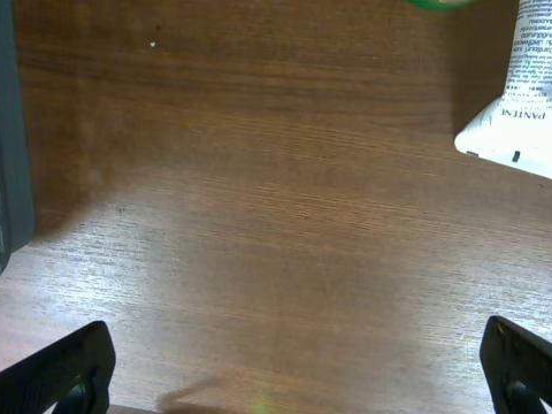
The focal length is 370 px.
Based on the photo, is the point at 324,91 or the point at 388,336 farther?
the point at 388,336

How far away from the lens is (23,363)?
76mm

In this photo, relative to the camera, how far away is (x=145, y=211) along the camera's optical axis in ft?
0.98

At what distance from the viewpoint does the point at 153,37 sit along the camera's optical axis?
0.26m

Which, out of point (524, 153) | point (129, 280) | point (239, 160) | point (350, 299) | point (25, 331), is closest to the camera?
point (524, 153)

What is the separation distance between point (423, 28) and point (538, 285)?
20.5 cm

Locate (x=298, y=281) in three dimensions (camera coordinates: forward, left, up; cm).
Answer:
(29.7, -1.8, -5.9)

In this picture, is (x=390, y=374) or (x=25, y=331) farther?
(x=25, y=331)

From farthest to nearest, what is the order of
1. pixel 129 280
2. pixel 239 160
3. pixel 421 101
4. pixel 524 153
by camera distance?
1. pixel 129 280
2. pixel 239 160
3. pixel 421 101
4. pixel 524 153

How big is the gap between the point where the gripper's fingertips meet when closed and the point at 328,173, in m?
0.18

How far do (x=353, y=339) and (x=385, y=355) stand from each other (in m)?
0.03

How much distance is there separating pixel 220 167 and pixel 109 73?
10.0 cm

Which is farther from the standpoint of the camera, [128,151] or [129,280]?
[129,280]

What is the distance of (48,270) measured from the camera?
330mm

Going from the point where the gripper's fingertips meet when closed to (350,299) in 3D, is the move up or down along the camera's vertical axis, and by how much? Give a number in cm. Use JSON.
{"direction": "down", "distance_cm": 4.0}

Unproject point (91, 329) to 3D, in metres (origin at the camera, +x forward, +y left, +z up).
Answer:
(0.093, 0.045, -0.030)

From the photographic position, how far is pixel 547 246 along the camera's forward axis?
0.842 feet

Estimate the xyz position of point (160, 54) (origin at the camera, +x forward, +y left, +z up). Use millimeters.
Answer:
(258, 78, 103)

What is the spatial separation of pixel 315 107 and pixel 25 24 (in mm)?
207

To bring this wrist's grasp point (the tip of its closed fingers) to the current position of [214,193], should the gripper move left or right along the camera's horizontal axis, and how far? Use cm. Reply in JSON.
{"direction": "left", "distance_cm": 5.1}

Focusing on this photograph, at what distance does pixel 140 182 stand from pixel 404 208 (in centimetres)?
19.8

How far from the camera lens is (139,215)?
0.30m

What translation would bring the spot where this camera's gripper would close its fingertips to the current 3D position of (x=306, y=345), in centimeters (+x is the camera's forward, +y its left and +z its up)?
(22.0, -2.1, -8.4)

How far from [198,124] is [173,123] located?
0.02 m

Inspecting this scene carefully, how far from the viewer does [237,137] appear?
268 millimetres

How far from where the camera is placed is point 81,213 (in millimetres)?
307

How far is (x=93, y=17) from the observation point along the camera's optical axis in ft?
0.84
